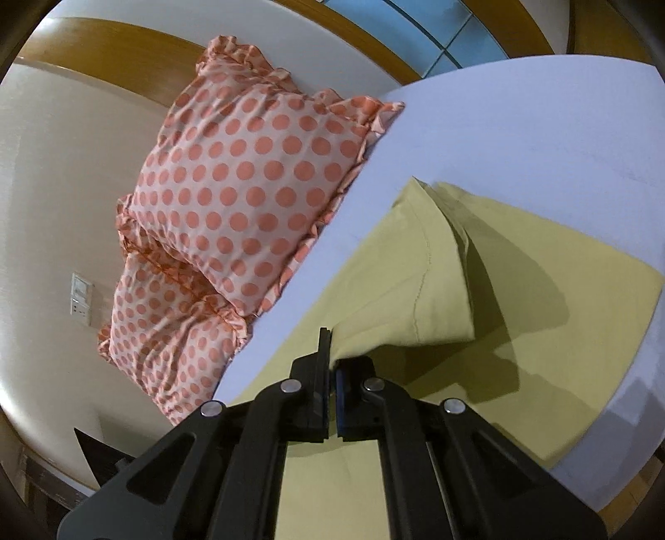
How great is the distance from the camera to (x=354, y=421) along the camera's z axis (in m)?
0.068

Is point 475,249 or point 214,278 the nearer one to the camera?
point 475,249

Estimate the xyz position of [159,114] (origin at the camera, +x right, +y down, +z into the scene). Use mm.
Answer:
(-372, -339, 381)

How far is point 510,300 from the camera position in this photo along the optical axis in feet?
0.347

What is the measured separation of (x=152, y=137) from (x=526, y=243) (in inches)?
25.04

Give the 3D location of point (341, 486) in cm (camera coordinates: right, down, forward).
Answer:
(0.7, 14.5, 12.7)

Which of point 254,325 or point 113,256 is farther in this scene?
point 113,256

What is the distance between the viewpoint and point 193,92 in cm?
31.7

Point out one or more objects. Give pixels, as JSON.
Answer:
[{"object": "bed sheet", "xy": [540, 124]}, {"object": "wooden headboard", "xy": [124, 33]}, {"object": "pants", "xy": [420, 286]}]

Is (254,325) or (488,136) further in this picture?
(254,325)

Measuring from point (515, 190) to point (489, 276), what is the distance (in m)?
0.063

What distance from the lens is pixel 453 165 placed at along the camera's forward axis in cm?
18.6

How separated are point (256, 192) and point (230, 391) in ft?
1.125

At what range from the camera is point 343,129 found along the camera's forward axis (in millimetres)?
335

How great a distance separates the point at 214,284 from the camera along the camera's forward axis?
0.423 metres

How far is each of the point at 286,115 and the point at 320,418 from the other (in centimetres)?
37.5

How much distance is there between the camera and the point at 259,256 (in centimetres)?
37.1

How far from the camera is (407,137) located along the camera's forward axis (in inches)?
10.73
